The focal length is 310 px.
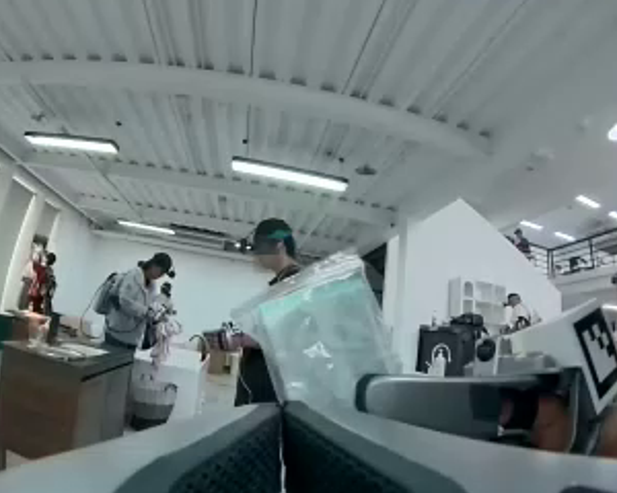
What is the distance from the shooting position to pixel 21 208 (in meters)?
3.92

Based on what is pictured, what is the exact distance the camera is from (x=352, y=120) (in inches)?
94.45

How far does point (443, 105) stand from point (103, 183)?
4.77m

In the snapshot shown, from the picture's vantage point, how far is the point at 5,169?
335.1 centimetres

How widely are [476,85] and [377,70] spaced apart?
0.76 metres

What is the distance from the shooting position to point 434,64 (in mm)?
1957

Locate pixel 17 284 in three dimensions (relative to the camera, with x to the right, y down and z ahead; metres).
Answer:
(-4.906, 0.617, 3.942)

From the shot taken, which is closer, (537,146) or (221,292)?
(537,146)

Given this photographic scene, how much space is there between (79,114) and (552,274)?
346.59 inches

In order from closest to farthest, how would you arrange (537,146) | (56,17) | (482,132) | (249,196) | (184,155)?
(56,17) → (537,146) → (482,132) → (184,155) → (249,196)

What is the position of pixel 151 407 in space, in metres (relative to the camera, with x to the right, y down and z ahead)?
(-1.290, 1.347, 2.187)

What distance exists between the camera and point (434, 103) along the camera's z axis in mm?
2339

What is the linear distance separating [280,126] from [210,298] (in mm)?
3227

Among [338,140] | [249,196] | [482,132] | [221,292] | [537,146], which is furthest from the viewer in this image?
[221,292]

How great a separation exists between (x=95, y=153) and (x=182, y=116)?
1.87 m

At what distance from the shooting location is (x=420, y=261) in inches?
158.93

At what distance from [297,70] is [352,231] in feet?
10.31

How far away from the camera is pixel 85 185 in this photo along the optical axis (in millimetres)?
4414

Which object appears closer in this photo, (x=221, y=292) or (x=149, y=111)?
(x=149, y=111)

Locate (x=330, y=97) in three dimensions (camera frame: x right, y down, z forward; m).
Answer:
(0.182, -1.179, 2.323)

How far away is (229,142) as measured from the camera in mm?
3217

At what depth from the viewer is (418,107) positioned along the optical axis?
2.42 m

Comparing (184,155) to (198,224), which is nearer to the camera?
(184,155)
